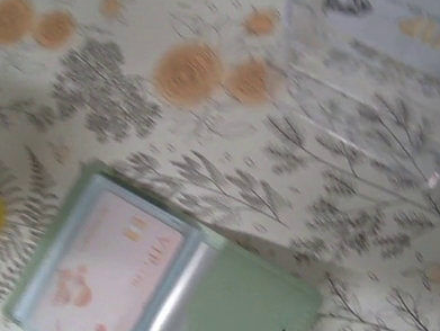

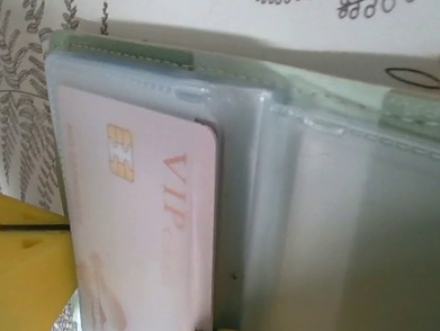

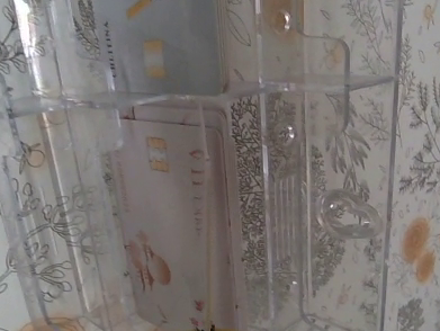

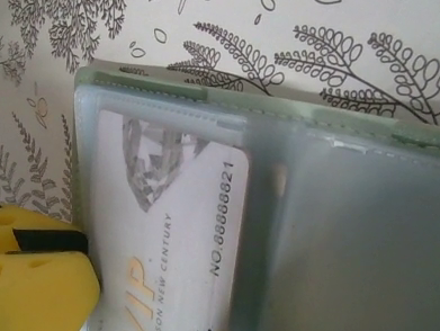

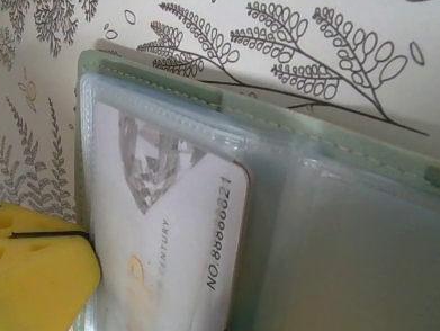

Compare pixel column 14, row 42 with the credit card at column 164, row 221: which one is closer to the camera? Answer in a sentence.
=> The closer one is the credit card at column 164, row 221.
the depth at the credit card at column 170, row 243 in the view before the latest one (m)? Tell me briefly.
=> 0.105 metres from the camera.
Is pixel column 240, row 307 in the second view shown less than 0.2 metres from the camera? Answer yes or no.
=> Yes
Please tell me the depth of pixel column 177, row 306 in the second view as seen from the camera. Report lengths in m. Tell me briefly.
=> Looks like 0.092 metres.
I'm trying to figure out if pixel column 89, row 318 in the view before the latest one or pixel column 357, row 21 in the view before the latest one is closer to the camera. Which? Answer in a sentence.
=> I'd say pixel column 357, row 21 in the view before the latest one.
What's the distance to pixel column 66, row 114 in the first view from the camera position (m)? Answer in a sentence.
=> Pixel column 66, row 114 in the first view sits about 0.281 metres away.
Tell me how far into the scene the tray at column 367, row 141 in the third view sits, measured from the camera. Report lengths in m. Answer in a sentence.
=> I'd estimate 0.300 metres.
